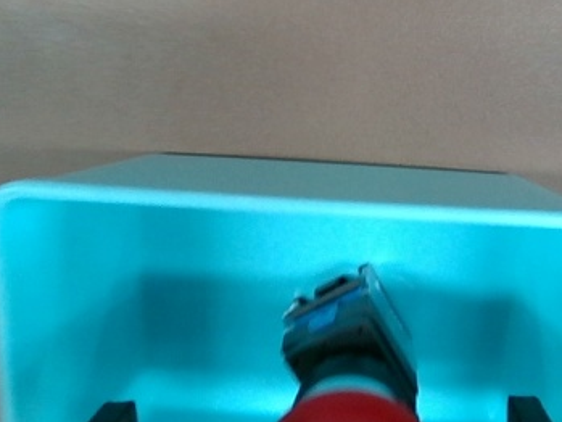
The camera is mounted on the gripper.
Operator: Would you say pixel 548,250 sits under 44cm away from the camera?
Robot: Yep
